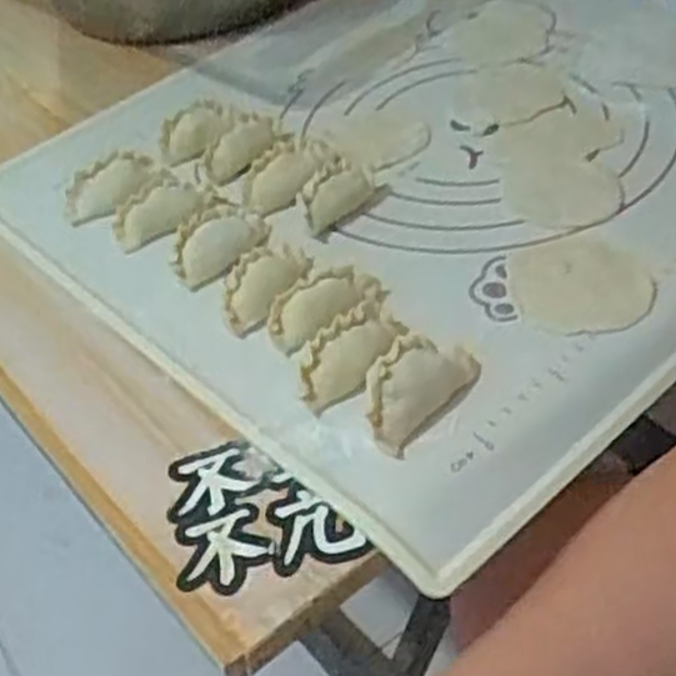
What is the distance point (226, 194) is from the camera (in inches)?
21.56

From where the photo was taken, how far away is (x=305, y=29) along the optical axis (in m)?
0.682

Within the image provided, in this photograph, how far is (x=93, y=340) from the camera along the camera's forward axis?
0.478m

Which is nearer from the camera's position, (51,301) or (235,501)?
(235,501)

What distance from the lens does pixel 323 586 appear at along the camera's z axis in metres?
0.358

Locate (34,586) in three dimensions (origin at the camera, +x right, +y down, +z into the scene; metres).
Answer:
(-0.301, 0.247, 0.965)

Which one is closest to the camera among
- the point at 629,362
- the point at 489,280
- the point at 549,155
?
the point at 629,362

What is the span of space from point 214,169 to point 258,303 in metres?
0.122

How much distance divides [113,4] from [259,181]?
27.2 centimetres

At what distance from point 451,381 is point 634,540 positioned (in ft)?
0.324

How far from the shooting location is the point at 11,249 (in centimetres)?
53.4

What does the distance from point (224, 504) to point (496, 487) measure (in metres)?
0.109

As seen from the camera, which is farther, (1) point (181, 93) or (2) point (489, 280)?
(1) point (181, 93)

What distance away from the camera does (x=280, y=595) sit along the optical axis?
1.169 ft

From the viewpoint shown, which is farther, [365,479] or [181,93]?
[181,93]

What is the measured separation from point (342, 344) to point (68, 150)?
0.896 ft

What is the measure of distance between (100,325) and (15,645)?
62.4 centimetres

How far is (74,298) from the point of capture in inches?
19.72

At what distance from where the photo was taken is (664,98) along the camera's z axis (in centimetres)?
56.3

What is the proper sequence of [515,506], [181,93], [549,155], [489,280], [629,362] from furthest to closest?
[181,93] > [549,155] > [489,280] > [629,362] > [515,506]

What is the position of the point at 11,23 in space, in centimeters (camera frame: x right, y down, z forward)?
(-25.0, -24.1, 75.4)

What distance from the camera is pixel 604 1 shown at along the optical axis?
64.2 centimetres

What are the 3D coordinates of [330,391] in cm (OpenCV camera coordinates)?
(-0.3, 2.3, 41.9)
